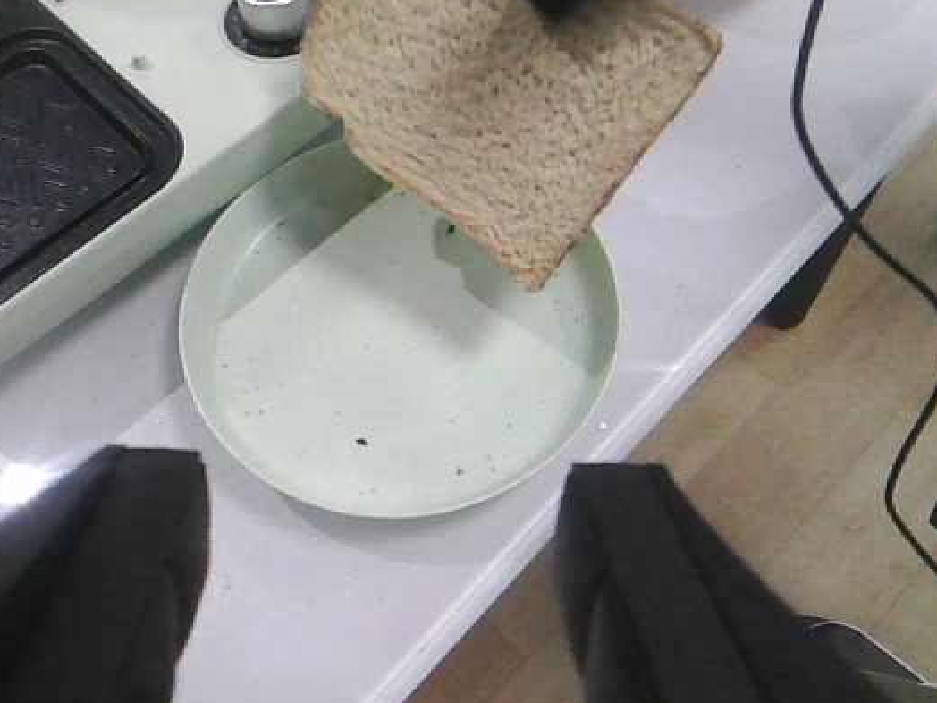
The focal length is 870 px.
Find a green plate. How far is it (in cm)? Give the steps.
Pixel: (374, 367)
Opposite edges: (189, 275), (585, 416)
Size in the image = sqrt((585 - 189)^2 + (416 - 275)^2) = 420 px
Physical size: about 17.7 cm
Distance from the camera = focal length * physical size / size in the image = 870 * 17.7 / 420 = 36.7 cm
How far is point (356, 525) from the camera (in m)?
0.345
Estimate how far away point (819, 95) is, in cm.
43.4
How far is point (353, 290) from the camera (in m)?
0.390
